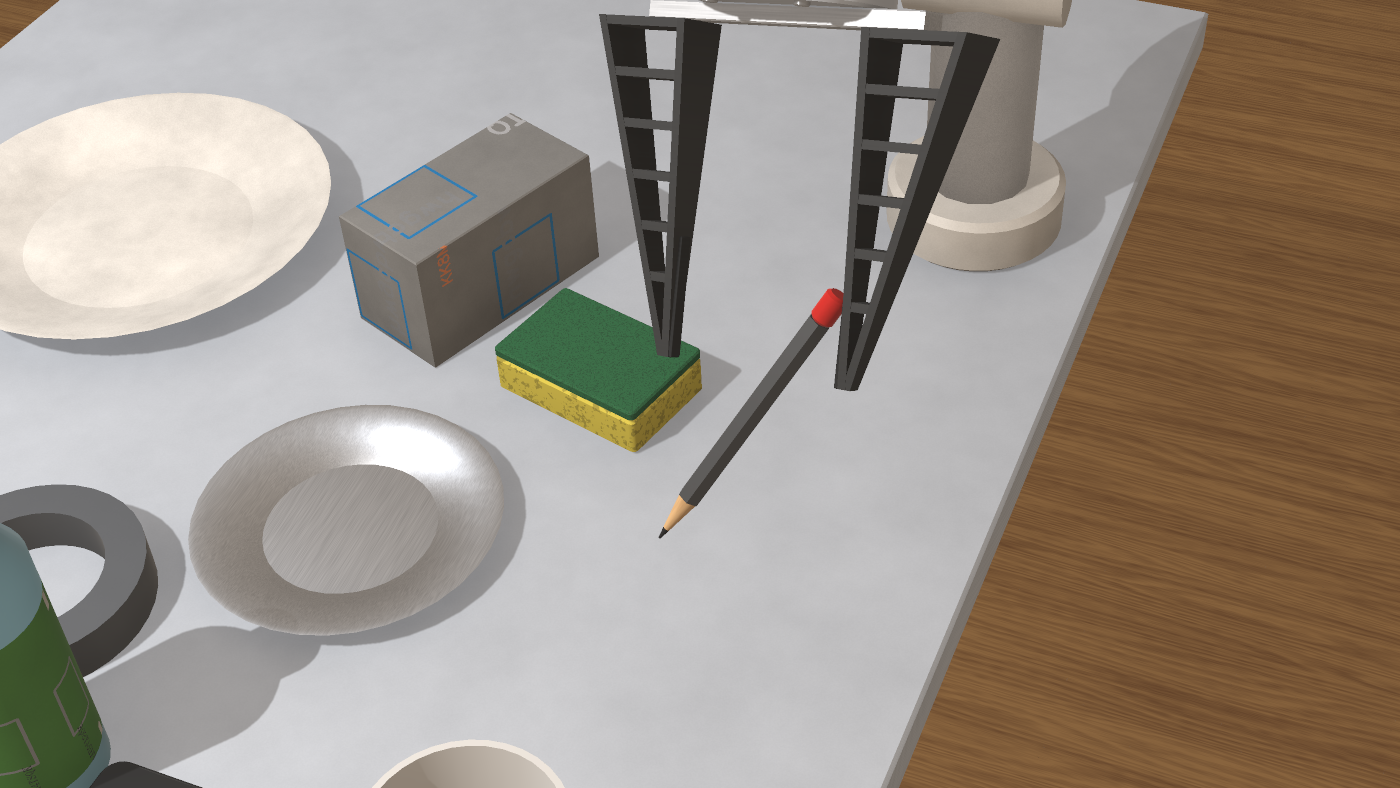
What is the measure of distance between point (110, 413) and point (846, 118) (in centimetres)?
48.4

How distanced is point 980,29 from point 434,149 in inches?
14.73

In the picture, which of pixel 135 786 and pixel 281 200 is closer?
pixel 135 786

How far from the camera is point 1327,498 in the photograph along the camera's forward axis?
6.908 feet

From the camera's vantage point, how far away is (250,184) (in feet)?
3.769

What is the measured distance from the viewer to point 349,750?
0.842m

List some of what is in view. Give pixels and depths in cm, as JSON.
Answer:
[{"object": "sponge", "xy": [597, 369], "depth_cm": 97.7}, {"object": "plate", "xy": [346, 520], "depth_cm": 94.1}]

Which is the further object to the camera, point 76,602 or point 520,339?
point 520,339

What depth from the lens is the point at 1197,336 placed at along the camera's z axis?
2.312 meters

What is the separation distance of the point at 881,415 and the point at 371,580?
0.279 m

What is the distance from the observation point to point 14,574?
0.748 metres

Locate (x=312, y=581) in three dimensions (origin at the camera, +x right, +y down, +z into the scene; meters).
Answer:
(-0.189, 0.092, 0.912)

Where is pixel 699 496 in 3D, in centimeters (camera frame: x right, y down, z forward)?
(0.0, 3.3, 60.3)

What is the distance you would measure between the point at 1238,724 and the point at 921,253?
1004 mm

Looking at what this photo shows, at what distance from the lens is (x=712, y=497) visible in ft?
3.110

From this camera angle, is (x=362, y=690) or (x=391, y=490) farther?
(x=391, y=490)

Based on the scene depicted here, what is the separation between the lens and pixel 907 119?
1181 mm

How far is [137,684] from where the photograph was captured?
2.870 ft
